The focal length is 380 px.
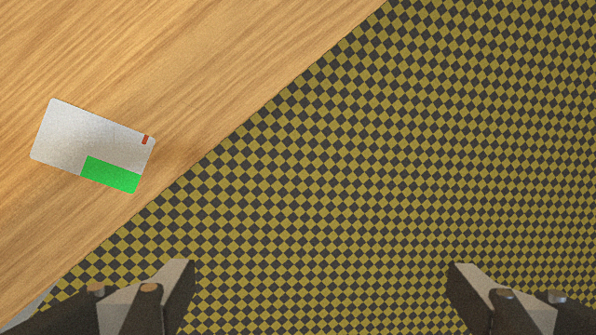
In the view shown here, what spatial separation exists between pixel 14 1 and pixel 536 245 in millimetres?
1716

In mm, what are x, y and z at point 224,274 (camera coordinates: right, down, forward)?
(-239, 351, 1249)

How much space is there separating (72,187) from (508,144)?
1416 mm

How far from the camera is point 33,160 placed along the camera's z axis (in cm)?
31.6

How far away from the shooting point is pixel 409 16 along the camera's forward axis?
1201 mm

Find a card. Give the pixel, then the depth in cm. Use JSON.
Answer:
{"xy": [91, 146], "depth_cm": 32.2}

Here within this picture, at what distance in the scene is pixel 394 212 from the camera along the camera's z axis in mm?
1332

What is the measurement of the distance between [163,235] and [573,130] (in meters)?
1.495

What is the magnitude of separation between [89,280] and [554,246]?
1683 mm

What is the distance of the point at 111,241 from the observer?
1.151 meters

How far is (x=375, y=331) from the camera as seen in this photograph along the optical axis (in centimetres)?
141.8

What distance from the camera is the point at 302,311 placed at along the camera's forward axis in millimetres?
1336

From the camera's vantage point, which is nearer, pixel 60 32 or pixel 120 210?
pixel 60 32

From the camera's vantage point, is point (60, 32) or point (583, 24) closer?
point (60, 32)

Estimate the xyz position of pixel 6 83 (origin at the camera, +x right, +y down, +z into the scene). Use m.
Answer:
(-0.229, -0.066, 0.301)

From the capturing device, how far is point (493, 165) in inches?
54.21

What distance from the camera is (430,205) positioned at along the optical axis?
1.357 metres

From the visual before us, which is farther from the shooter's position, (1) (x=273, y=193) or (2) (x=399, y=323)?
(2) (x=399, y=323)
